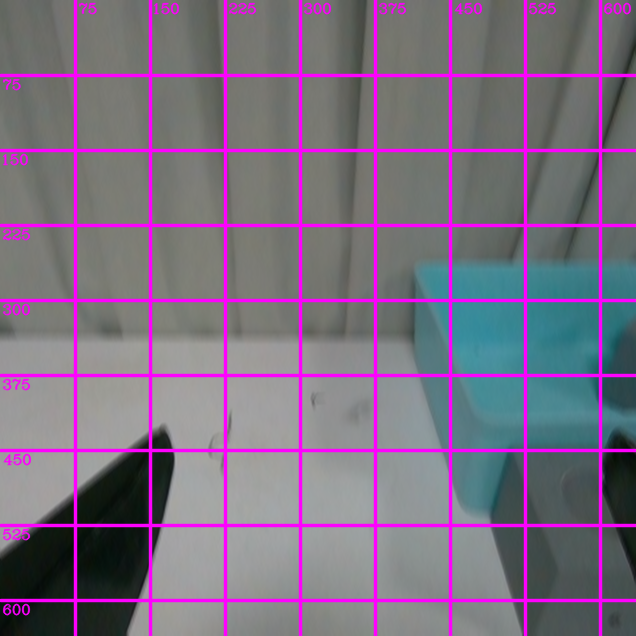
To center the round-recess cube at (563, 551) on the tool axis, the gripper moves 116 millimeters to the right and 176 millimeters down.
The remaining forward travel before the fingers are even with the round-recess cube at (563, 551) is 105 millimeters.
